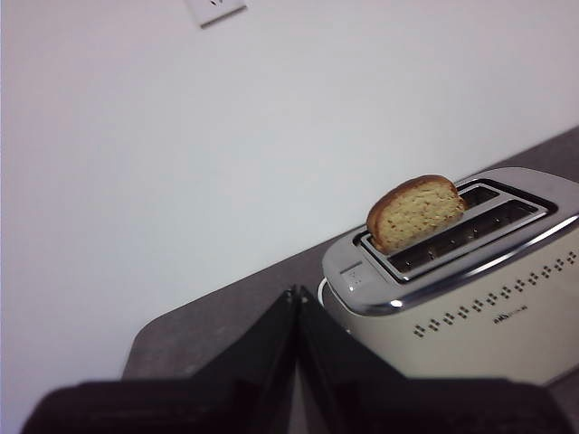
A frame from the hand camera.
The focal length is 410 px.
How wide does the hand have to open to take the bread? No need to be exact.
60 mm
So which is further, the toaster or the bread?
the bread
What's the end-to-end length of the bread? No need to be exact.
100 mm
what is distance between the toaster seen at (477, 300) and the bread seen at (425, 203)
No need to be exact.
116 mm
